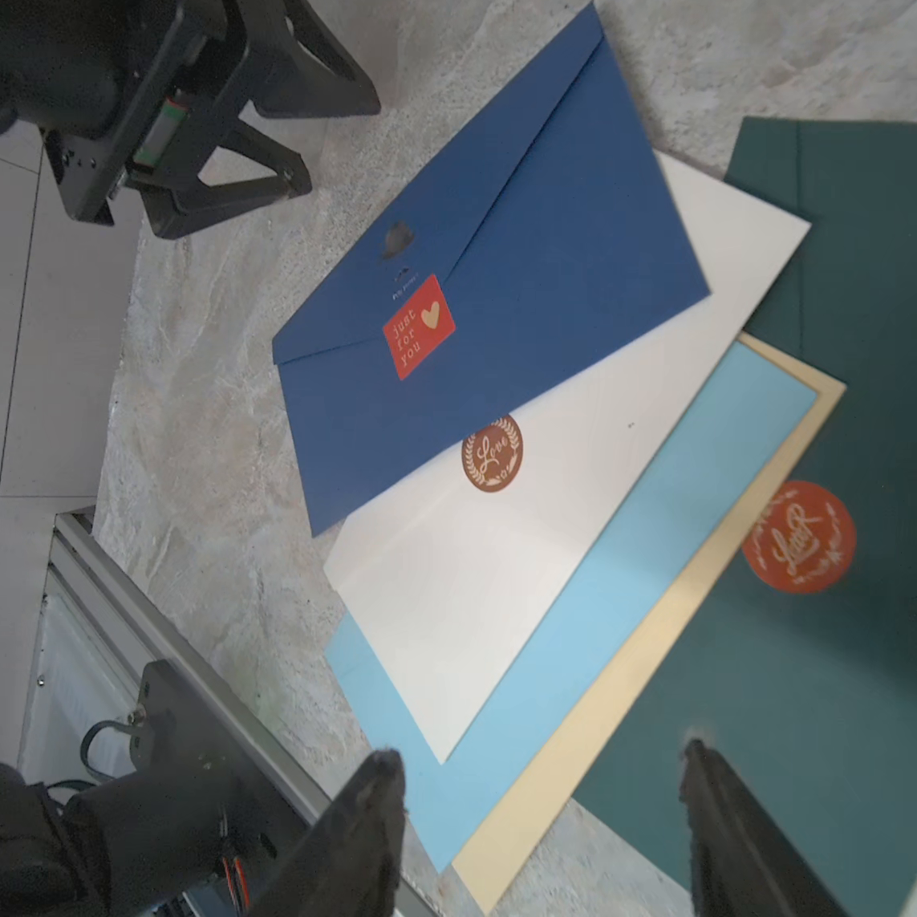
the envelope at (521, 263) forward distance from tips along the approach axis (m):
0.165
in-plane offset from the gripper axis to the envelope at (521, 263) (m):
left by 0.009; up by 0.058
